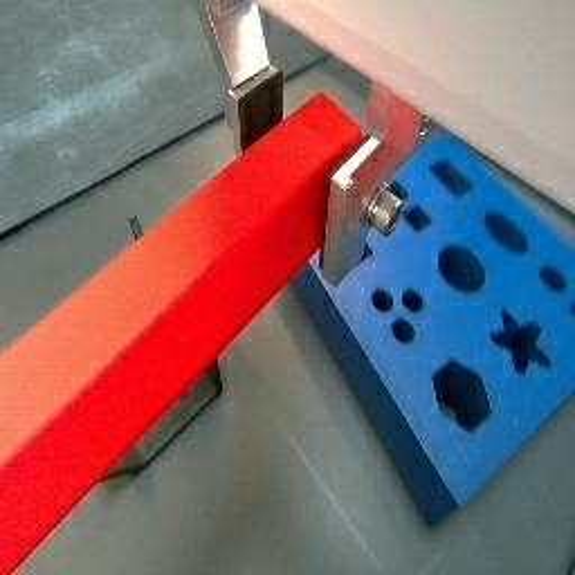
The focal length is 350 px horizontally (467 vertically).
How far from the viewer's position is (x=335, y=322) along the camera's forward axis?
0.307m

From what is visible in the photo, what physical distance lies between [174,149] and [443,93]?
1.493ft

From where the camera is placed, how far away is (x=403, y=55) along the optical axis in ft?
0.235

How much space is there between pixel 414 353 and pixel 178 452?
0.657 ft

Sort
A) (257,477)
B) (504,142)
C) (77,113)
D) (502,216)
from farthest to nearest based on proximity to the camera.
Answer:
1. (77,113)
2. (502,216)
3. (257,477)
4. (504,142)

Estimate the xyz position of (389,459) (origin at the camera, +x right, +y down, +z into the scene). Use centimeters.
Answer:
(9.0, 10.7, 28.8)

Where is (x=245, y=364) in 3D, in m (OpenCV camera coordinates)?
(-0.033, 0.054, 0.325)

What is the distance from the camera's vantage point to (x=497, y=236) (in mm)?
365

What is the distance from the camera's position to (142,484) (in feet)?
0.904

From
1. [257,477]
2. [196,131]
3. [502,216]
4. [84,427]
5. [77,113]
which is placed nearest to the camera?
[84,427]

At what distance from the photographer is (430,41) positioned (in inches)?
2.61

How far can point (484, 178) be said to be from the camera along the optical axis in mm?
379

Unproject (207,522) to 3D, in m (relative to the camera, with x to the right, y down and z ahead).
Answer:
(-0.056, 0.134, 0.264)

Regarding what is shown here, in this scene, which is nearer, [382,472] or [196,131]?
[382,472]

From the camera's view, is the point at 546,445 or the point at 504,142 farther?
the point at 546,445

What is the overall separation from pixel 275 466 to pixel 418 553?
11.7cm

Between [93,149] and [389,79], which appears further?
[93,149]

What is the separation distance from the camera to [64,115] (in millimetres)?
414

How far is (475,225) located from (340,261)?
27.1 cm

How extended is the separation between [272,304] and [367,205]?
0.243 metres

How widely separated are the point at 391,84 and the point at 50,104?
1.515ft

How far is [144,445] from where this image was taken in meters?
0.282

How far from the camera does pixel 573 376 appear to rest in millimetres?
271
